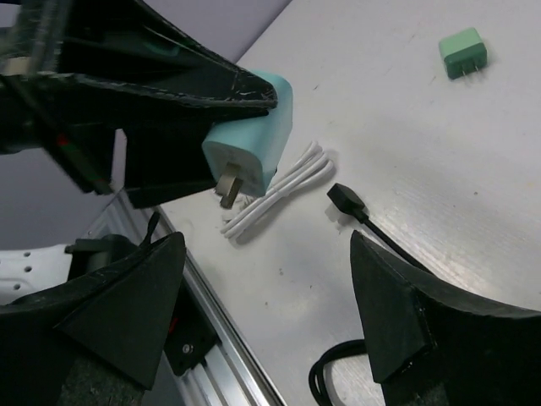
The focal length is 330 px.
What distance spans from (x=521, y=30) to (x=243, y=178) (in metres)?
0.409

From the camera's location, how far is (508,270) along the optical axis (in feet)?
0.929

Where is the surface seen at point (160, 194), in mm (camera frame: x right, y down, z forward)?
(-61, -4, 174)

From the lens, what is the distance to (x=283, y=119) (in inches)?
5.76

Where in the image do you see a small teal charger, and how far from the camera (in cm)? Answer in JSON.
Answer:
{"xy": [252, 135], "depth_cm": 13.4}

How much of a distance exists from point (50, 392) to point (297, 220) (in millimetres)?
357

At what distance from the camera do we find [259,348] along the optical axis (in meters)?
0.370

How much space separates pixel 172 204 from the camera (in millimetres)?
561

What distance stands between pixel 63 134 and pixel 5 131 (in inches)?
1.65

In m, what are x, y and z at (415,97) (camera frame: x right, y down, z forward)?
(0.170, -0.127, 0.405)

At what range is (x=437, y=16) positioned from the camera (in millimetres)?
442

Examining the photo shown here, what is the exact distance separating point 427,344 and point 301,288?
312 millimetres

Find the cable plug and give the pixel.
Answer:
(345,199)

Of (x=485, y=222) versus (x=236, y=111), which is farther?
(x=485, y=222)

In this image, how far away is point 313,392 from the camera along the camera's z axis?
0.992 ft

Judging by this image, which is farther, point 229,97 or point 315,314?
point 315,314

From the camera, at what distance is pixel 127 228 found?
23.19 inches

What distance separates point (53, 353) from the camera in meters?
0.064

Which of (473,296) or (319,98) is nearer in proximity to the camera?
(473,296)

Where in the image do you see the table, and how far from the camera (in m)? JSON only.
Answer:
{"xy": [406, 127], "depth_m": 0.394}
